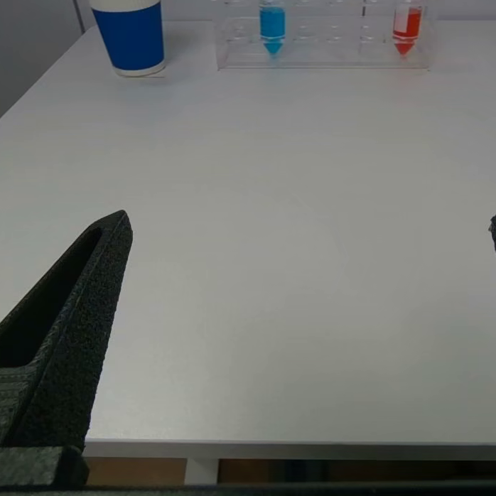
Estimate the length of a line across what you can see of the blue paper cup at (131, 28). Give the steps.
Real size ≈ 6.4 cm
Edge pixels: (100, 31), (161, 27)
Size in pixels = √((161 − 100)² + (31 − 27)²) = 61 px
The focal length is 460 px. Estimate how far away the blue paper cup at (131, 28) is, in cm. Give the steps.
Distance = focal length × real size / size in pixels = 460 × 6.4 / 61 = 48.3 cm
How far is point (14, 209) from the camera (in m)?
0.34
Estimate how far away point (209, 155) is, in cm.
39.3
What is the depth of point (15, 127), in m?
0.43
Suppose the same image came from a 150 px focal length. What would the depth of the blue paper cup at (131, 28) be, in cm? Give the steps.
Distance = focal length × real size / size in pixels = 150 × 6.4 / 61 = 15.7 cm
